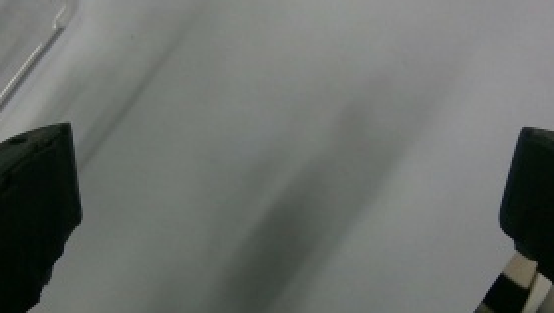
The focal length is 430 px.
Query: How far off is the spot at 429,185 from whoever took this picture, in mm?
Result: roughly 169 millimeters
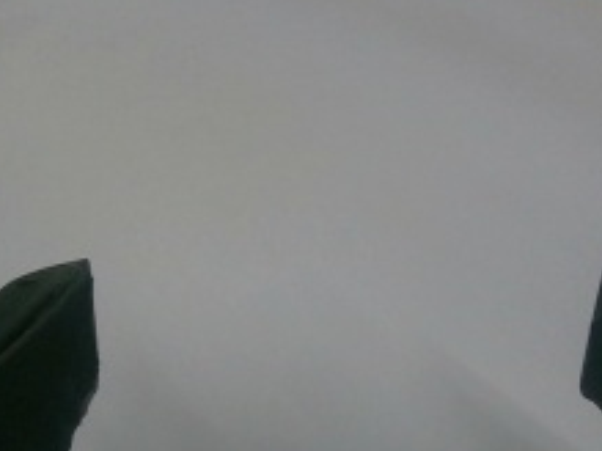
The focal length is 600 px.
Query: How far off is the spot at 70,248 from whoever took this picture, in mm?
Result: roughly 194 millimeters
